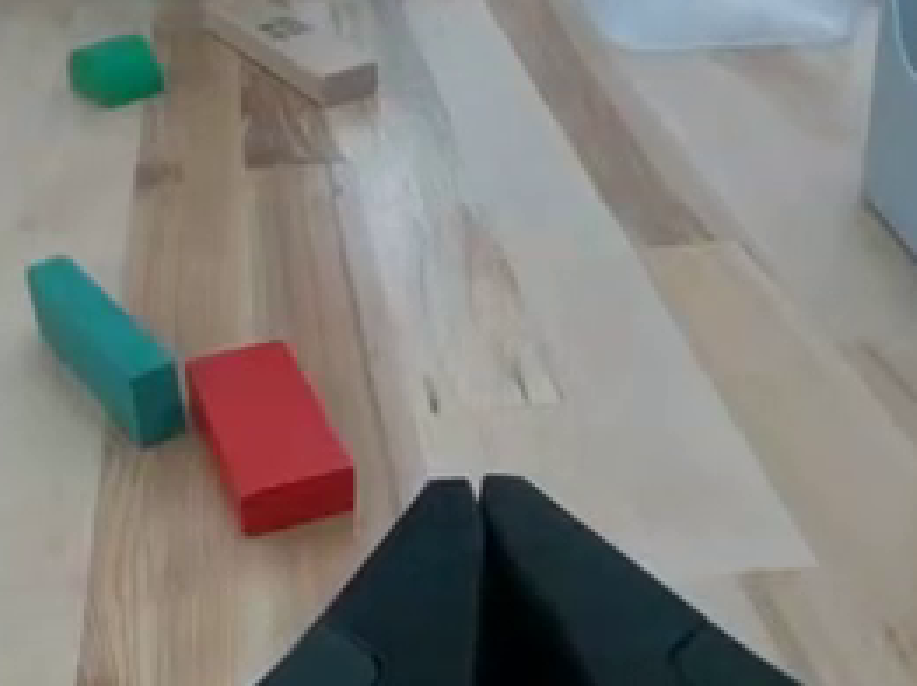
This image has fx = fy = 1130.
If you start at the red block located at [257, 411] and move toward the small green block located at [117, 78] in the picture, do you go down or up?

Up.

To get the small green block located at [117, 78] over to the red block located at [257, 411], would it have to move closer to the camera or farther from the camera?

Closer.

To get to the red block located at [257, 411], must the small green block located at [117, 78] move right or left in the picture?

Right.

